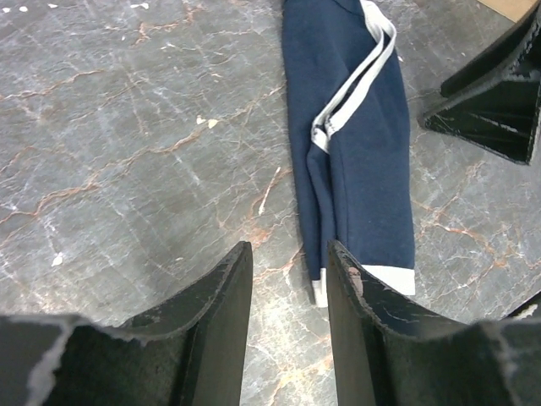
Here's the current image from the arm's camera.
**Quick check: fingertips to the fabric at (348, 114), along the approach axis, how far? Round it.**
11 cm.

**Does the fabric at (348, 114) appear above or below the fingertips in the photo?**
Above.

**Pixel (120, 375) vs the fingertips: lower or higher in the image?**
Lower.

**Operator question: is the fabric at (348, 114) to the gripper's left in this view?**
No.

